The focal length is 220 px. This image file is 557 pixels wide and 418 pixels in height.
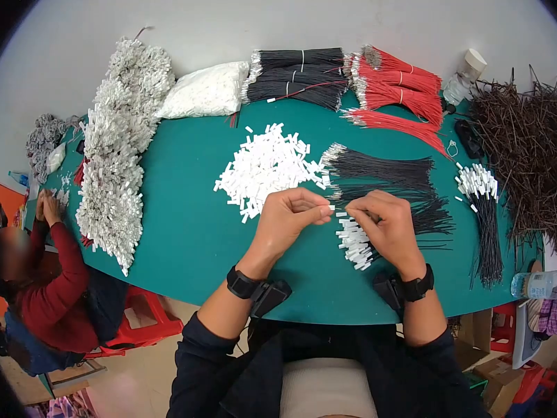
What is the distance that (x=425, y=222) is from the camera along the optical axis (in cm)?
34.4

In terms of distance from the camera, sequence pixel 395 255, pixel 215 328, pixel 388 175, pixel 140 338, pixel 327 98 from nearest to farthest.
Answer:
1. pixel 395 255
2. pixel 215 328
3. pixel 388 175
4. pixel 327 98
5. pixel 140 338

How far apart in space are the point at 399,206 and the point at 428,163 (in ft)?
0.744

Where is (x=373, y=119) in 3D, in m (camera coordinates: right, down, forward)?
(0.199, -0.191, 0.396)

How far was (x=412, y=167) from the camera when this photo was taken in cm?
36.7

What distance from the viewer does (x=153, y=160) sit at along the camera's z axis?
0.458m

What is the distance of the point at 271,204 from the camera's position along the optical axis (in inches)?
11.79

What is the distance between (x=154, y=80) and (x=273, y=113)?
13.37 inches

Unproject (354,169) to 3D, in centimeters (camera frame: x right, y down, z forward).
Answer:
(13.9, -7.4, 37.7)

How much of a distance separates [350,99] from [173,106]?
1.398 ft

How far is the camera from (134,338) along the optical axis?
2.329ft

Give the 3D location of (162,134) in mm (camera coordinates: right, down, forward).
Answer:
(-303, -193, 477)

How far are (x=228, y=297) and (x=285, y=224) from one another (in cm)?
14.0

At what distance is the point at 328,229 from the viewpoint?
364mm

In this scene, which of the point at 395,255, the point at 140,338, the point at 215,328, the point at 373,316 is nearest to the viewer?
the point at 395,255

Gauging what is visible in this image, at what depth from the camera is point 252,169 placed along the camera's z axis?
403mm

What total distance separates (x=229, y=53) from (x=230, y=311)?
0.602 metres

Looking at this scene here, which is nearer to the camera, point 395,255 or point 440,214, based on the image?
point 395,255

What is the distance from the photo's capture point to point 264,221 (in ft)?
0.966

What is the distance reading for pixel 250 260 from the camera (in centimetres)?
28.6

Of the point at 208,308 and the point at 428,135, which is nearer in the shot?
the point at 208,308

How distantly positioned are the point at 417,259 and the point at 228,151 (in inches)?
15.52

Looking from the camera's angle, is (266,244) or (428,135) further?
(428,135)
